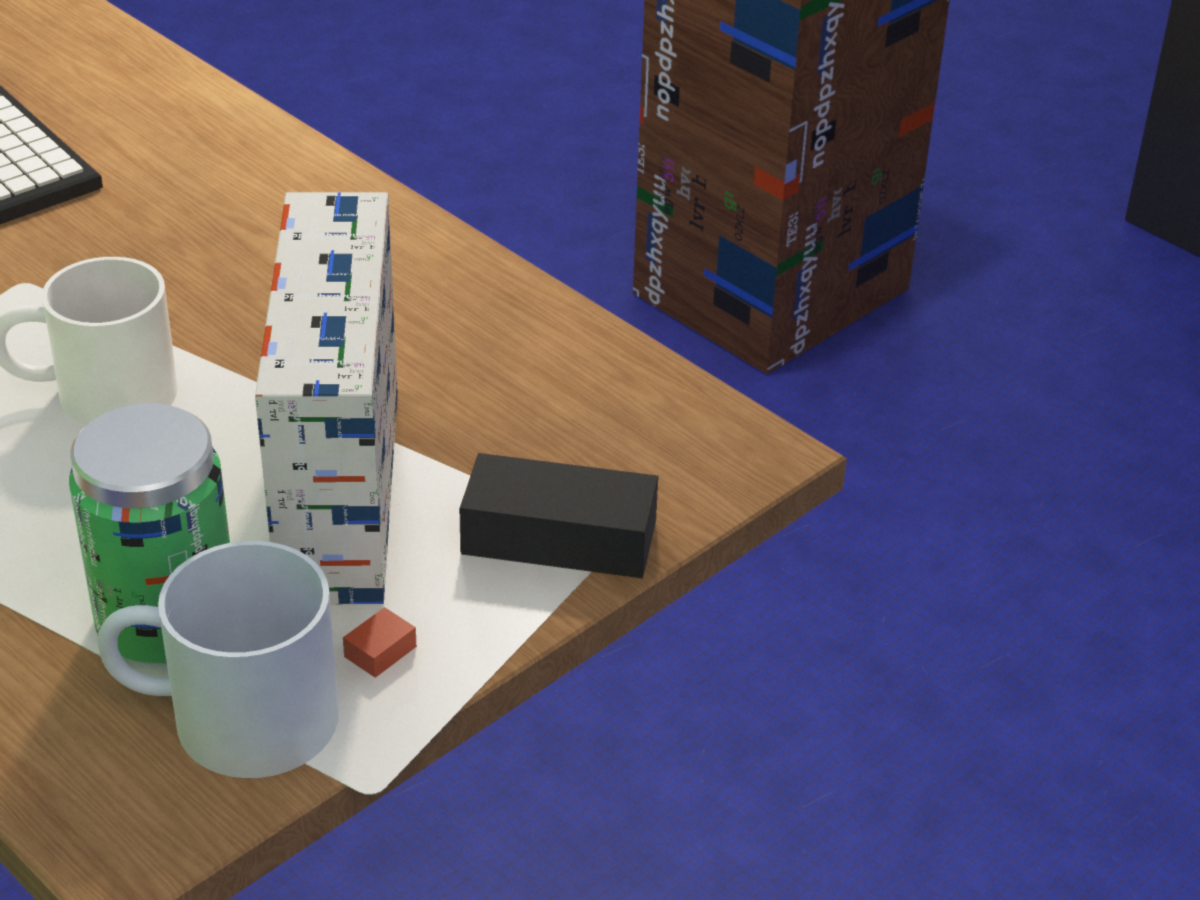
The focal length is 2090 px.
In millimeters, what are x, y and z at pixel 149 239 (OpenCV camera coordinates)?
(-320, -150, 1485)

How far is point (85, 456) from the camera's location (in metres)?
1.095

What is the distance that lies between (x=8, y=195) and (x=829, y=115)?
1387mm

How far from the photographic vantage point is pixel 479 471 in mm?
1237

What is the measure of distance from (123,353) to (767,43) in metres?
1.450

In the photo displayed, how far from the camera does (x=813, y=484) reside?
1.301 m

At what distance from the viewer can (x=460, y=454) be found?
4.289 ft

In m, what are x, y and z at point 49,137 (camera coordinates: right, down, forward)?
(-0.412, -0.234, 1.563)

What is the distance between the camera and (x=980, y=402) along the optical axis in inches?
111.16

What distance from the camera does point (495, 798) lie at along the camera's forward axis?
2.261 m

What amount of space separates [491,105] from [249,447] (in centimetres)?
217.5

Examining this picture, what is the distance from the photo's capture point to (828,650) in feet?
8.033

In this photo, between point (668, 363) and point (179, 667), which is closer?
point (179, 667)

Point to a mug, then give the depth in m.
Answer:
(105,350), 1.280 m

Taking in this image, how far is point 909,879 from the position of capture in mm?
2188

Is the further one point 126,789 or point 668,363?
point 668,363

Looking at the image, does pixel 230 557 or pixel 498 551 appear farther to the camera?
pixel 498 551

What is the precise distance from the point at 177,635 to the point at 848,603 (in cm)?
155.1
